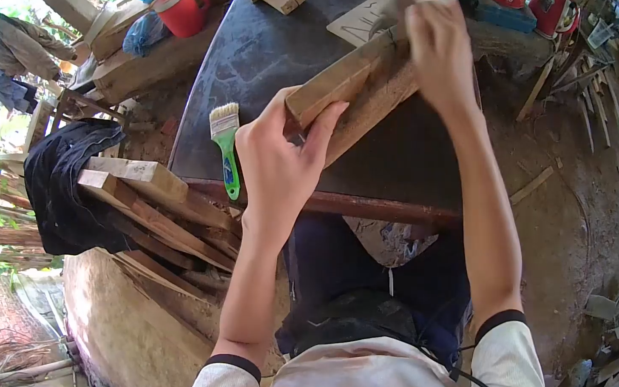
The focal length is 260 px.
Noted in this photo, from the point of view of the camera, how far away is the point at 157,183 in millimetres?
418

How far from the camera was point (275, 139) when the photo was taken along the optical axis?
0.219 m

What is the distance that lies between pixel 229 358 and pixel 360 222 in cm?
87.8

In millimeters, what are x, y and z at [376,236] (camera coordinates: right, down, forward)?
(293, 185, 1104)

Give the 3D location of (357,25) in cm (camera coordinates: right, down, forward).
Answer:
(10.5, -37.7, 48.7)

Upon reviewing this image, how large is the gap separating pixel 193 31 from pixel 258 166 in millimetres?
1089

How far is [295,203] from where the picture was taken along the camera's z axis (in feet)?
0.816

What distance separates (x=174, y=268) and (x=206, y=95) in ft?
2.097

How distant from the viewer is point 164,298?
3.809 ft

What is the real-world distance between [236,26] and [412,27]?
1.726 feet

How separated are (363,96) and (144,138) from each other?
1670 mm

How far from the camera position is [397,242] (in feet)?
3.523

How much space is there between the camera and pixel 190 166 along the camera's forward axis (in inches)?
19.44

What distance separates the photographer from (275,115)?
0.216 m

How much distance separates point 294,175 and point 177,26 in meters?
1.060

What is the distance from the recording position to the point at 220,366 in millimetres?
279

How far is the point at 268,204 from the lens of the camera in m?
0.242

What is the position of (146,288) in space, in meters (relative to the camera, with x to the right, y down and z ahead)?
(-0.882, 0.496, 1.142)

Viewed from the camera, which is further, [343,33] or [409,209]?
[343,33]
